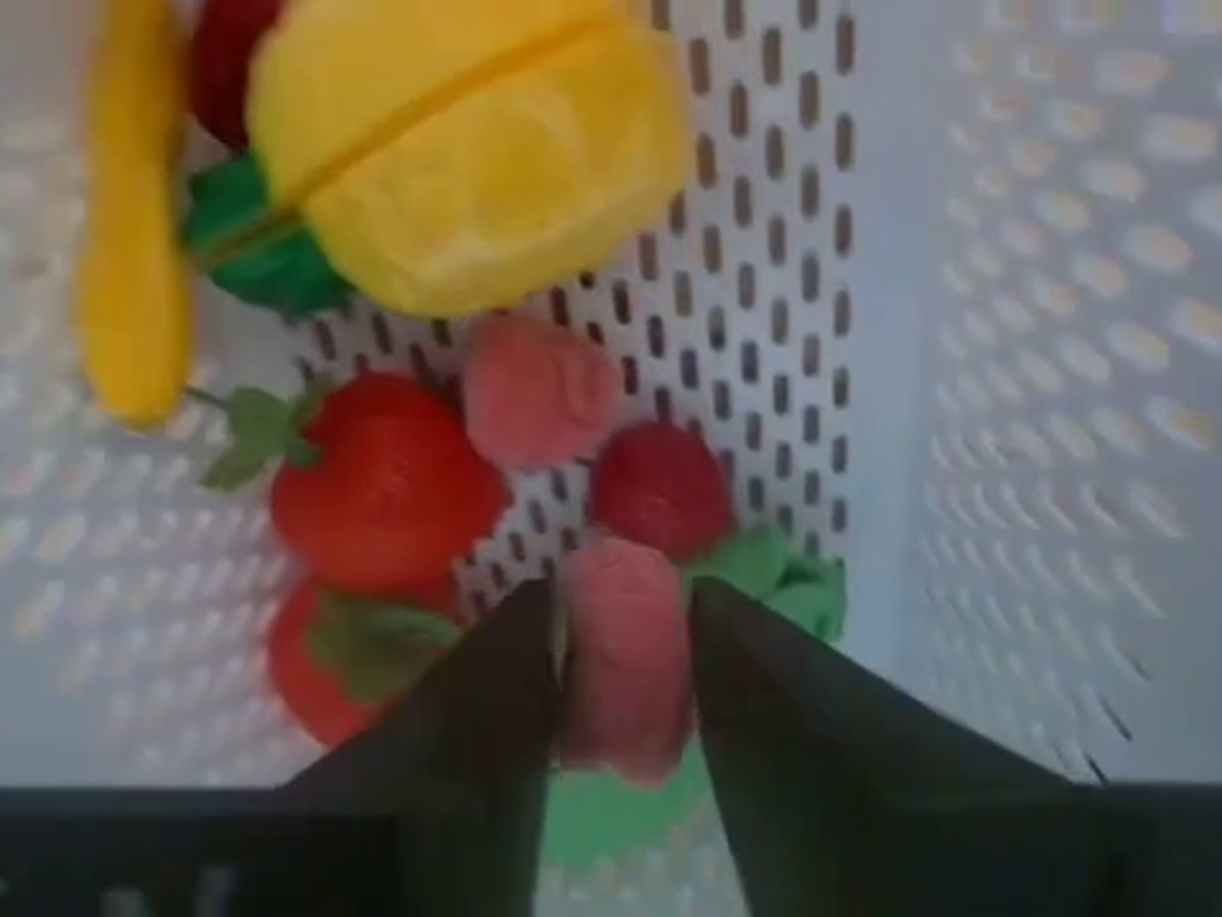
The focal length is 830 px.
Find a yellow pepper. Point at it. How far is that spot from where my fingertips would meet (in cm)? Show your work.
Where the fingertips would meet: at (634, 603), depth ~ 10.9 cm
Yellow pepper: at (472, 123), depth ~ 9.6 cm
Ahead = object depth - fingertip depth = 9.6 - 10.9 = -1.3 cm
Right of the fingertips ~ -2.0 cm
Down from the fingertips ~ -5.8 cm
Straight-line distance = sqrt(ahead**2 + right**2 + down**2) = sqrt((-1.3)**2 + (-2.0)**2 + (-5.8)**2) = 6.3 cm
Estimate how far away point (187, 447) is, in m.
0.142
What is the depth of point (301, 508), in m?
0.150
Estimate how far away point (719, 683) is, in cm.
9.0
